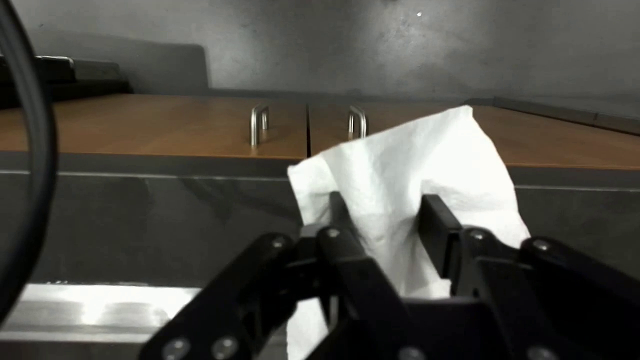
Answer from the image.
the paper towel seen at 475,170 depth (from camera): 17.3 centimetres
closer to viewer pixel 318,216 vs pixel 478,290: pixel 478,290
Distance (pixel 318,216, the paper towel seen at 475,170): 7.7 centimetres
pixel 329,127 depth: 49.2 centimetres
